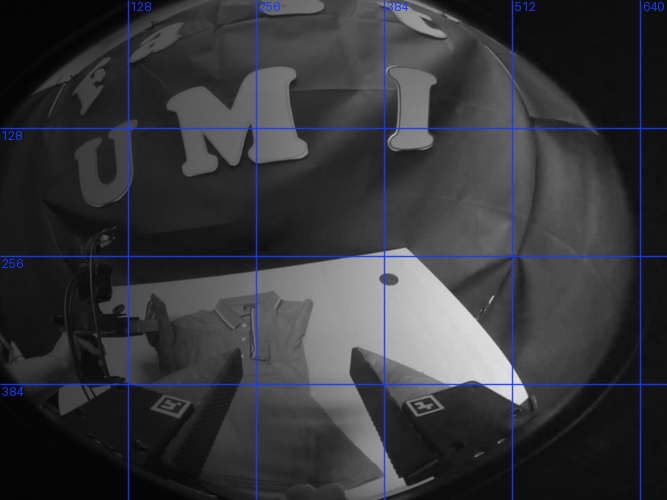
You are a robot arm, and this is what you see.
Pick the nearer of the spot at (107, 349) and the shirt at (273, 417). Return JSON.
{"result": "shirt at (273, 417)"}
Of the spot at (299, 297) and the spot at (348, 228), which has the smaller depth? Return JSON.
{"result": "spot at (299, 297)"}
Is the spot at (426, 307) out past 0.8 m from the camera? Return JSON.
{"result": false}
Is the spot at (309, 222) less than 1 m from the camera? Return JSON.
{"result": true}
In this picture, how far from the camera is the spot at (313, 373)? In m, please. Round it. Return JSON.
{"result_m": 0.34}
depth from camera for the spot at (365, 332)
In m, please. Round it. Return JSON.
{"result_m": 0.42}
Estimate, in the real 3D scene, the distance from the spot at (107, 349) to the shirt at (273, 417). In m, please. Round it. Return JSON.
{"result_m": 0.48}
